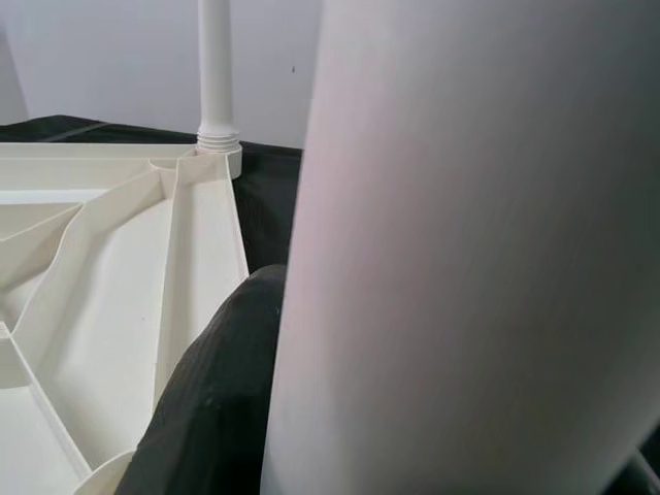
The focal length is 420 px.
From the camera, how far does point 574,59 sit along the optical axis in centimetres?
4.3

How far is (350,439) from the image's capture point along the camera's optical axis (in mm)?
62

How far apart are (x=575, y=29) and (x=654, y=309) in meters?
0.034

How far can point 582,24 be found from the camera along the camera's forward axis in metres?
0.041

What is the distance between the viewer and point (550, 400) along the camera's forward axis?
5.6cm

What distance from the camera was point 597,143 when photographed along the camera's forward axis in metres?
0.045

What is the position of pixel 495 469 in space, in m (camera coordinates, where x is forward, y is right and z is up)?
(0.061, 0.025, -0.034)

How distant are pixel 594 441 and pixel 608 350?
1.6 centimetres

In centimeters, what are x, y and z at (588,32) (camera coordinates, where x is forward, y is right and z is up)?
(4.1, 2.6, 2.1)

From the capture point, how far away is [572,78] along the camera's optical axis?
43mm

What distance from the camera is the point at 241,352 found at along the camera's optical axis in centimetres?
6.6

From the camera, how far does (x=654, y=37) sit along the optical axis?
0.131 feet

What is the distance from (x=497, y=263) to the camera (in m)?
0.050

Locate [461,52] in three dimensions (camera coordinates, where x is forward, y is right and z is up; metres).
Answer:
(0.045, 0.014, 0.021)

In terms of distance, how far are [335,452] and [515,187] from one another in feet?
0.151
